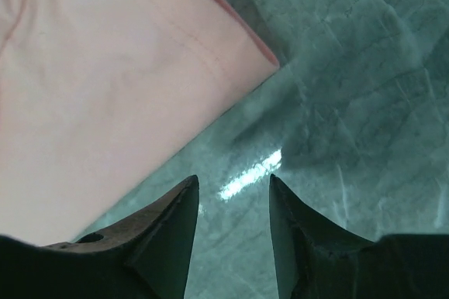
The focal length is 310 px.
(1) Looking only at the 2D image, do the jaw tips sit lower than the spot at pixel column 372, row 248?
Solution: No.
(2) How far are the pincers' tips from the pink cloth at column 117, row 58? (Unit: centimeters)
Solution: Distance is 8.8 cm.
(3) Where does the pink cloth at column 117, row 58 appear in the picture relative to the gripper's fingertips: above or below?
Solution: In the picture, the pink cloth at column 117, row 58 is above the gripper's fingertips.
